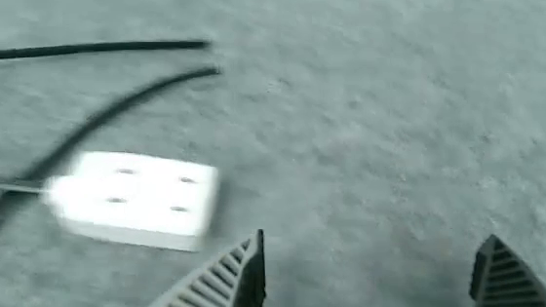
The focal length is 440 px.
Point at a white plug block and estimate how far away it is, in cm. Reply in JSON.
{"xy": [118, 196], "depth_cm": 15.6}
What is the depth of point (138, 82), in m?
0.209
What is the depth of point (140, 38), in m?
0.225
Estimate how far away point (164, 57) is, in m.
0.221
